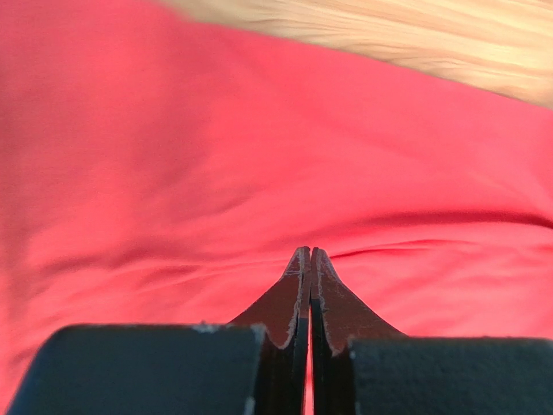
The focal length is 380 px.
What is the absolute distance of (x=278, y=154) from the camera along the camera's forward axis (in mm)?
233

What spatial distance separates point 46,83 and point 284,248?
6.17 inches

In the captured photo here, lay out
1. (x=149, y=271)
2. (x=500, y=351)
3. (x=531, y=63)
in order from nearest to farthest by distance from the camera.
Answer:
(x=500, y=351), (x=149, y=271), (x=531, y=63)

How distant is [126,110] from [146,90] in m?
0.015

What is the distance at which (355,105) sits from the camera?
0.240 m

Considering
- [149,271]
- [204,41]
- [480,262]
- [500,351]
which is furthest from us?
[480,262]

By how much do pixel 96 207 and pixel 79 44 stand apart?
8.1 centimetres

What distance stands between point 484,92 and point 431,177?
76mm

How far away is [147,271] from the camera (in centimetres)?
22.8

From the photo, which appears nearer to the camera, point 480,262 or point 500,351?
point 500,351

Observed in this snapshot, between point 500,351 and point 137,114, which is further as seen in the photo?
point 137,114

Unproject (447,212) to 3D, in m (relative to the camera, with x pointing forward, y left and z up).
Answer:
(0.290, -0.139, -0.004)

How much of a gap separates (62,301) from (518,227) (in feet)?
1.176

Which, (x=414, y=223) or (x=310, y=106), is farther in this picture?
(x=414, y=223)

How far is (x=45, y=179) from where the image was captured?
19.9 centimetres

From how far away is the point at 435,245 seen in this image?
297mm

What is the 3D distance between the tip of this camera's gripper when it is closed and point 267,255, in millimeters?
104

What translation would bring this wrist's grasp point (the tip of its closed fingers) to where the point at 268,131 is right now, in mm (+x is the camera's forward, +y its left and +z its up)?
(79, 18, 66)

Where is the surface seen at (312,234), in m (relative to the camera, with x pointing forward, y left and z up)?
(0.256, -0.025, -0.018)

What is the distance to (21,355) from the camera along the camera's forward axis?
219 millimetres

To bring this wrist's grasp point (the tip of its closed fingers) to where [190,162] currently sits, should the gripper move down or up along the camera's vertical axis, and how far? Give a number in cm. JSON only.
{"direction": "up", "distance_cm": 4.6}

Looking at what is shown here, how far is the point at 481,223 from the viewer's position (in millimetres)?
306

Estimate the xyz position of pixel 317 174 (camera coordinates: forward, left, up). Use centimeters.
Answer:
(24.5, -2.7, 2.1)

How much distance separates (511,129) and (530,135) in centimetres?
2.6

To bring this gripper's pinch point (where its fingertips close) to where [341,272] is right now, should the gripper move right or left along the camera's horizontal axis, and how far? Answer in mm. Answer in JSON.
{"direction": "right", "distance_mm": 34}

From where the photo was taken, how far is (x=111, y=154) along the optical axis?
8.07 inches

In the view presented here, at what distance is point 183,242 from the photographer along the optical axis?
9.05 inches
